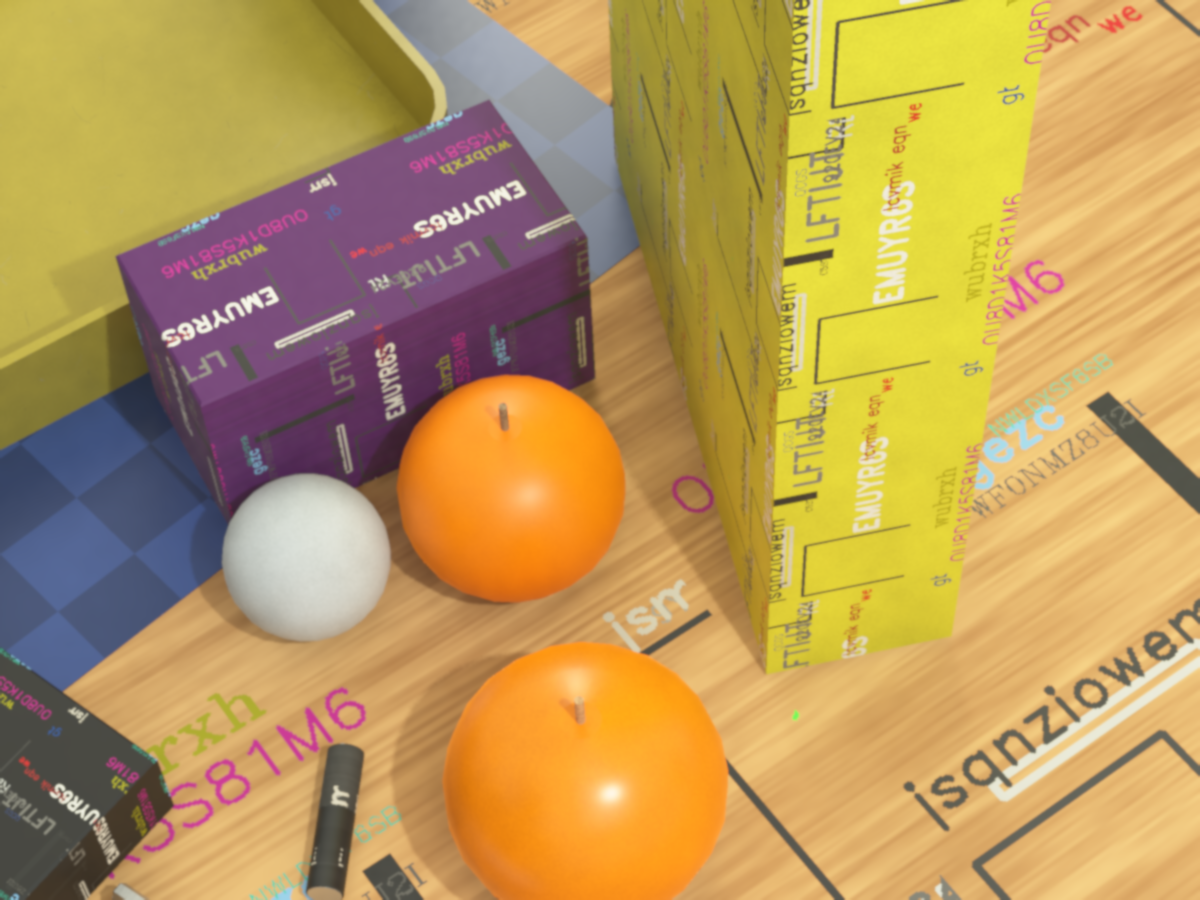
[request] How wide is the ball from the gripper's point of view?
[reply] ~47 mm
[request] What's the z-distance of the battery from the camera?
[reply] ~694 mm
